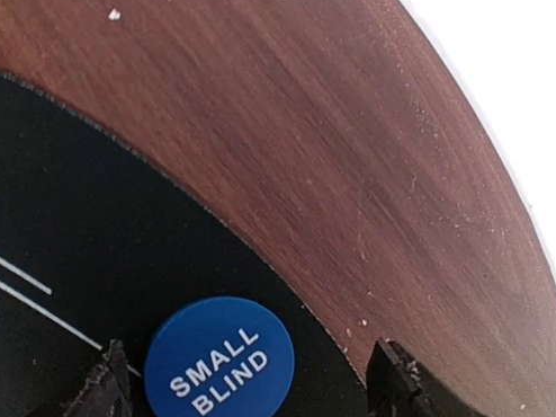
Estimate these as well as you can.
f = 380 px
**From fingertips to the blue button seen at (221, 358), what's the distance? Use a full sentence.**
Right now, the blue button seen at (221, 358) is 1.2 centimetres from the gripper tips.

